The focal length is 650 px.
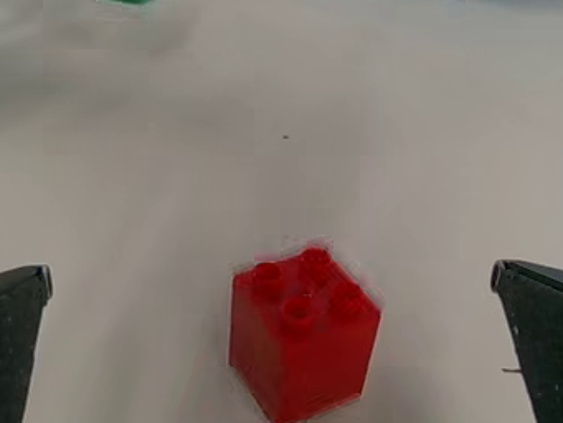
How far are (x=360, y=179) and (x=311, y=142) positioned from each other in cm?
3.7

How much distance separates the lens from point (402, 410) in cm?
19.3

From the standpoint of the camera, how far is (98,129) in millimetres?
313

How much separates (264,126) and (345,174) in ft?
0.18

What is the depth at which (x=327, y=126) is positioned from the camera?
334 millimetres

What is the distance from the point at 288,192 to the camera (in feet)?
0.93

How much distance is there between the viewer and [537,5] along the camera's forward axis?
519mm

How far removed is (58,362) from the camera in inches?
7.81

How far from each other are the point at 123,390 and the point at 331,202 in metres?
0.12

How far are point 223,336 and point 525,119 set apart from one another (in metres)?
0.22

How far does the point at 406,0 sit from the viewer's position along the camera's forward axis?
1.676ft

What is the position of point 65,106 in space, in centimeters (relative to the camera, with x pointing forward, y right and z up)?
(32.8, -11.0, 5.3)

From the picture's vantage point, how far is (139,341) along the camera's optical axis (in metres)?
0.21

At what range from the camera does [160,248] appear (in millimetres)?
246

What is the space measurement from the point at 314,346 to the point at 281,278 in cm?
2.1

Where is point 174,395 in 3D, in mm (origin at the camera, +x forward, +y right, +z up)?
(192, -32, -55)

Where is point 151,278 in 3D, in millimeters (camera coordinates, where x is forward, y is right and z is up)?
(232, -47, -24)
